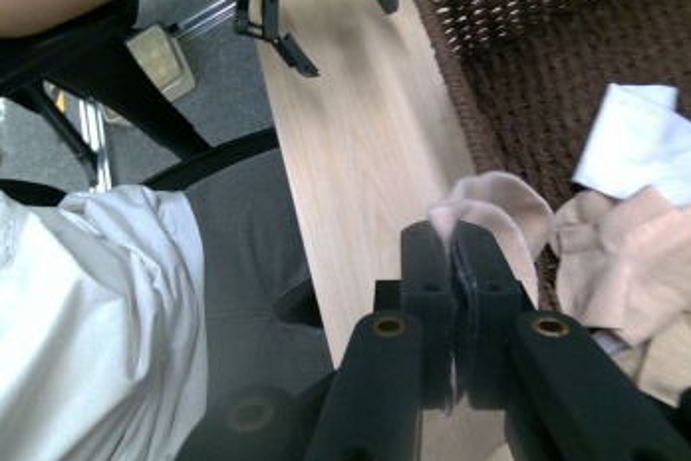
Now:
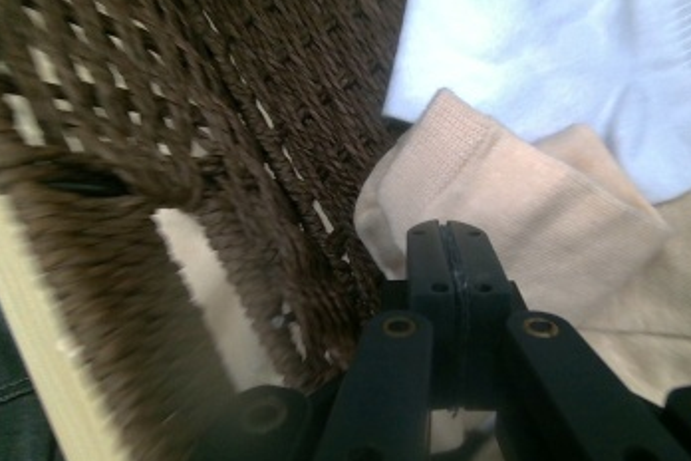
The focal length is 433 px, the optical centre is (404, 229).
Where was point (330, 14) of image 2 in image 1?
[545, 122]
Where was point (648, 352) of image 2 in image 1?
out of view
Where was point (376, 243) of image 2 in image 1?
[558, 244]
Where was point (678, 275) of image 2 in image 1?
out of view
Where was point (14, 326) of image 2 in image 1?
[310, 255]
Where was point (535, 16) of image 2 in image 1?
[664, 147]
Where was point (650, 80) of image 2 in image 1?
out of view
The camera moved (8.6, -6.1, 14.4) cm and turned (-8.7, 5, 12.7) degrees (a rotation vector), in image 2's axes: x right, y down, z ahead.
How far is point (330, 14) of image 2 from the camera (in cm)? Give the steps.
Same point in image 1: (545, 122)
Lens distortion: small
Without the rotation = (545, 122) rotated by (8.7, -5, -12.7) degrees = (476, 27)
Parallax in x = 476 - 330 = 146 px
Pixels from centre = 476 - 404 = 72 px
Depth = (focal length · move right - pixels from centre · move ahead) / parallax = (433 · 8.6 - 72 · 14.4) / 146 = (3723.8 - 1036.8) / 146 = 2687 / 146 = 18.4 cm
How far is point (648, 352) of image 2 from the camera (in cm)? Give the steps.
Same point in image 1: out of view, so can't triangulate
Estimated depth ≈ 13.6 cm
